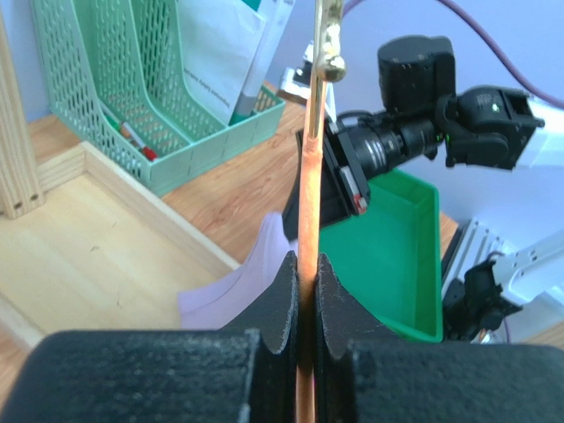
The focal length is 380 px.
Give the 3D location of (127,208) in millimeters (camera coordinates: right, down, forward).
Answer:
(-237, -5, 605)

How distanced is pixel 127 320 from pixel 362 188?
13.71 inches

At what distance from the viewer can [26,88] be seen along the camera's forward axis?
628 millimetres

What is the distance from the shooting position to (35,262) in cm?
51.4

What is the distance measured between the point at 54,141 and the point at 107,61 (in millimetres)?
157

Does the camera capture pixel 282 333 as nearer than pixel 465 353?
No

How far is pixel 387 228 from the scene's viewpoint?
768mm

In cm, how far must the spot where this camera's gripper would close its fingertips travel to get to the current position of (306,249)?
2.8

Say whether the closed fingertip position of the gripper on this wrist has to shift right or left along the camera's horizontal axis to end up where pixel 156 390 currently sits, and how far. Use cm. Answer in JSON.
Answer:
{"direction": "left", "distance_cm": 2.1}

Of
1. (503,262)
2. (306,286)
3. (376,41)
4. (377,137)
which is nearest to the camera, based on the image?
(306,286)

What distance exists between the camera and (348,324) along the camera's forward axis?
8.3cm

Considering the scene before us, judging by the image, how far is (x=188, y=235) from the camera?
0.562m

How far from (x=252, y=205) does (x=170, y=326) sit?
262 mm

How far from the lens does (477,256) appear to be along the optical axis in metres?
0.794

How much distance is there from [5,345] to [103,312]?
0.334 feet

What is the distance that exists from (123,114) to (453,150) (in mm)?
573

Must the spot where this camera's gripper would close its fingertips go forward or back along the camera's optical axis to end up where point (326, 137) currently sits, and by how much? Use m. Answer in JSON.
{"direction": "forward", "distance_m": 0.225}

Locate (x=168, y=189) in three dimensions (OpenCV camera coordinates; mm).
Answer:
(-188, -37, 652)

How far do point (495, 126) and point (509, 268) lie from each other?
11.40 inches

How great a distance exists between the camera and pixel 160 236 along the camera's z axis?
1.943 ft

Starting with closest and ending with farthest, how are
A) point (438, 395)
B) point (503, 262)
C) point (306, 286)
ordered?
point (438, 395)
point (306, 286)
point (503, 262)

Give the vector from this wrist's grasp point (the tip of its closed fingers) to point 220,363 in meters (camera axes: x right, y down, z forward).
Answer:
(-0.016, -0.007, -0.116)

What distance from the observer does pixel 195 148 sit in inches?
24.76

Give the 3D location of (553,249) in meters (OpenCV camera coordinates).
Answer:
(0.370, 0.052, 0.490)

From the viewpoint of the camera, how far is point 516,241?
2.760 ft

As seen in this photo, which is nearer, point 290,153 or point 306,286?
point 306,286

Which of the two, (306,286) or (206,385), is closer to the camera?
(206,385)
